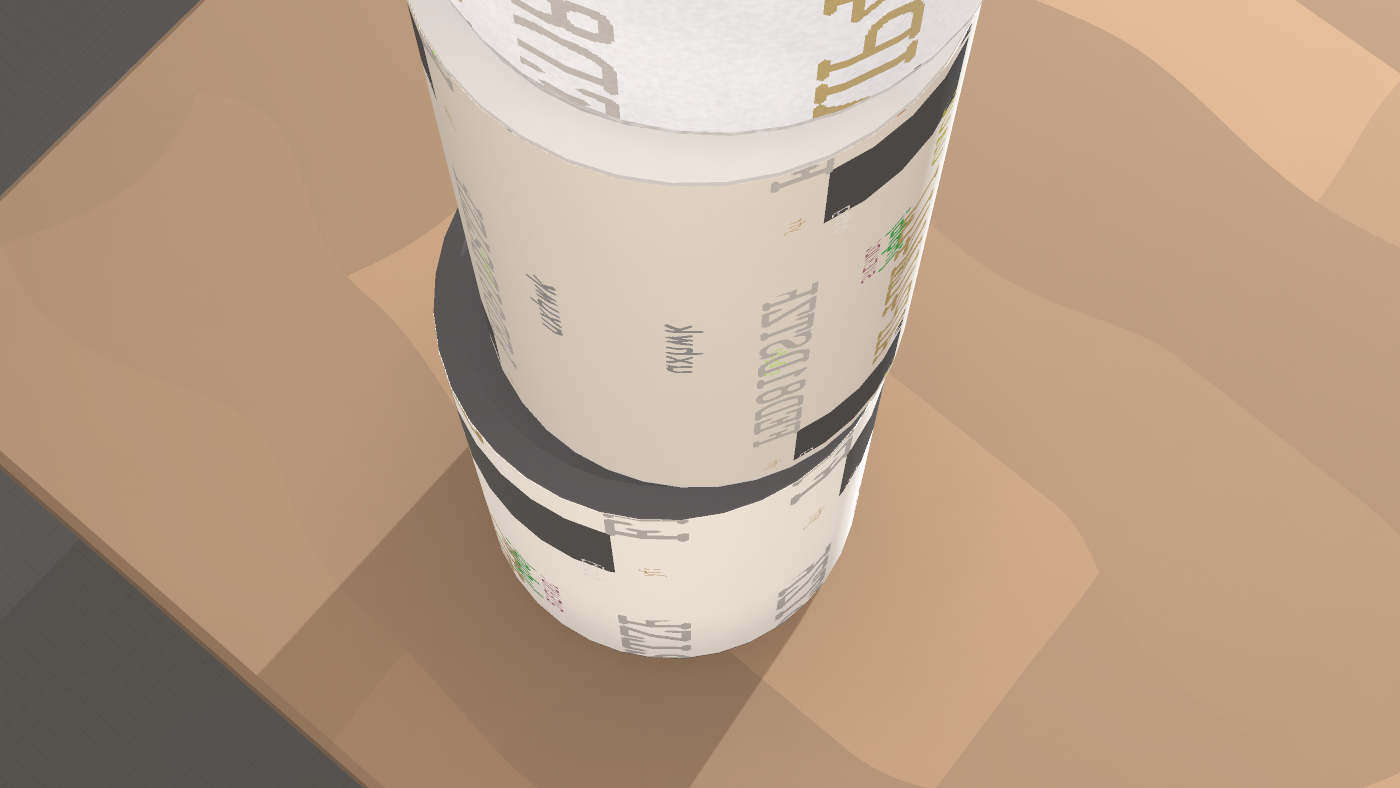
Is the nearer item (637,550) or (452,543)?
(637,550)

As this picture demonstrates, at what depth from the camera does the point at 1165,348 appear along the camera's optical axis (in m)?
0.483

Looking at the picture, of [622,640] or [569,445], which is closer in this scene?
[569,445]

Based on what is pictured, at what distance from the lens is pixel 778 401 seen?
32.2 cm

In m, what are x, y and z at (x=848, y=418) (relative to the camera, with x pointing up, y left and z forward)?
(-0.004, -0.022, 0.353)

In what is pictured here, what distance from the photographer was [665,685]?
0.461m

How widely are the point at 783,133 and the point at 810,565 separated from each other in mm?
195

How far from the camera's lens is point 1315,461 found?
47.5 centimetres

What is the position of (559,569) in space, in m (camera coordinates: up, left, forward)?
(-0.031, 0.025, 0.414)

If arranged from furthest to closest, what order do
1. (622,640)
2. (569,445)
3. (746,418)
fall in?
(622,640)
(569,445)
(746,418)

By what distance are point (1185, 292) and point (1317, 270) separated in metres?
0.028

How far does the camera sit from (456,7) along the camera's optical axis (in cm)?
24.3

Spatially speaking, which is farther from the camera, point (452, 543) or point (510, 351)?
point (452, 543)

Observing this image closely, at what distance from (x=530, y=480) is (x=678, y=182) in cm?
12.5

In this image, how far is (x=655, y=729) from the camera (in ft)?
1.502

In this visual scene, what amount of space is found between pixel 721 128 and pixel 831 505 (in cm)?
17.2

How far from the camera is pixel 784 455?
348 mm

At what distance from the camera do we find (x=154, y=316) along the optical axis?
486mm

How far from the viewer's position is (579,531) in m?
0.379

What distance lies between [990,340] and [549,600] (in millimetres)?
109

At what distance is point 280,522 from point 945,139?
227 mm

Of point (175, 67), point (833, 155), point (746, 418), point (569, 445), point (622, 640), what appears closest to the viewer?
point (833, 155)

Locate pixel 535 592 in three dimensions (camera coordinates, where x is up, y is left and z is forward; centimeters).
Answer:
(-3.8, 3.2, 45.2)
